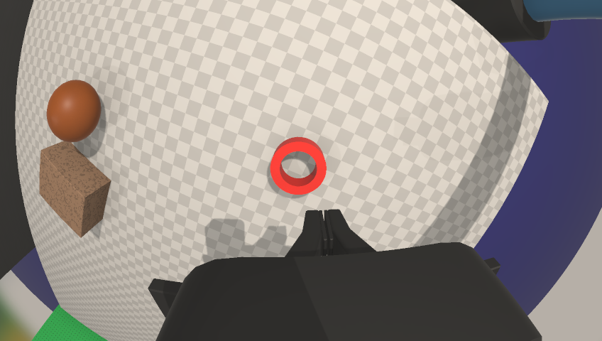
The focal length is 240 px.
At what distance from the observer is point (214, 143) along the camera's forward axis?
218 mm

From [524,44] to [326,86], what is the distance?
1.71m

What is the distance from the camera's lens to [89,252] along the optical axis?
0.28 metres

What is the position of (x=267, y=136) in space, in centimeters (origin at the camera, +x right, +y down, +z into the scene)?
(-3.1, -3.1, 21.6)

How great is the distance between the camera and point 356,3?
0.568 feet

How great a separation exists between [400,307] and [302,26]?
0.21 m

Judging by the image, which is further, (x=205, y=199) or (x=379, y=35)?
(x=205, y=199)

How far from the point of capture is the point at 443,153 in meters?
0.22

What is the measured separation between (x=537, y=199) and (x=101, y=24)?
2437mm

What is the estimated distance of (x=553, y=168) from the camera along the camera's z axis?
117.9cm

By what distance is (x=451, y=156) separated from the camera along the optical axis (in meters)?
0.22

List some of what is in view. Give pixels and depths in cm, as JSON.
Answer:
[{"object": "box", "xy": [72, 187], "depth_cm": 17.9}, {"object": "ball", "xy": [74, 111], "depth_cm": 15.0}]

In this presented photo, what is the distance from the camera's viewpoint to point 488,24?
201 millimetres

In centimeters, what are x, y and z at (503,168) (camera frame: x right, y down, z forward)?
(25.3, -0.3, 22.6)

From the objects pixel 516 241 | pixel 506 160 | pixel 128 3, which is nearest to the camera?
pixel 128 3

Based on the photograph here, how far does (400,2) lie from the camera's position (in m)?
0.17

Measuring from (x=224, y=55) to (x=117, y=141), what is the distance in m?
0.16

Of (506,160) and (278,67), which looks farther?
(506,160)
